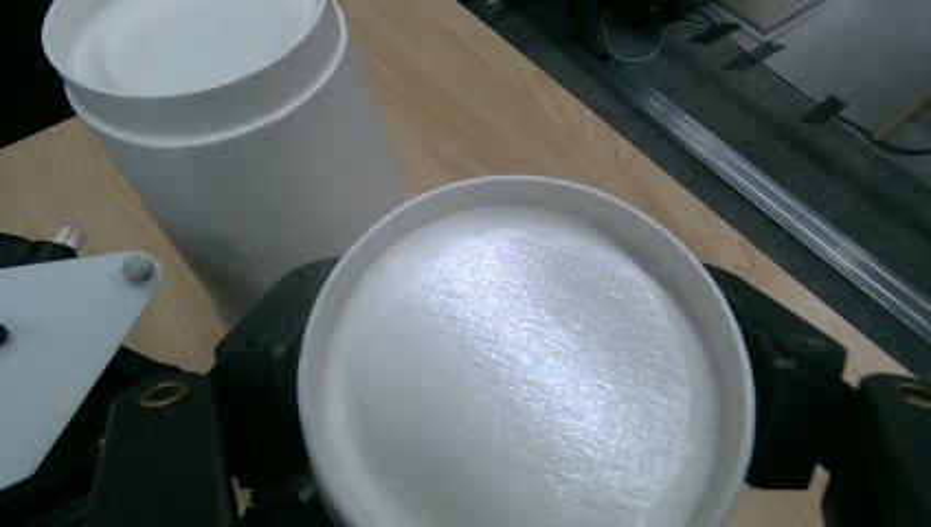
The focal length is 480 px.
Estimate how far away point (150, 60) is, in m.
0.10
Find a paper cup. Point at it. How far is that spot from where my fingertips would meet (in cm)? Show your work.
Where the fingertips would meet: pixel (502, 291), depth ≈ 11.2 cm
Paper cup: pixel (218, 88), depth ≈ 9.8 cm
Ahead = object depth − fingertip depth = 9.8 − 11.2 = -1.4 cm
Right of the fingertips ≈ -6.0 cm
Down from the fingertips ≈ -4.2 cm
Distance = √(ahead² + right² + down²) = √((-1.4)² + (-6.0)² + (-4.2)²) = 7.5 cm
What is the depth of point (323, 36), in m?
0.11
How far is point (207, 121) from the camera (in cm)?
10.1
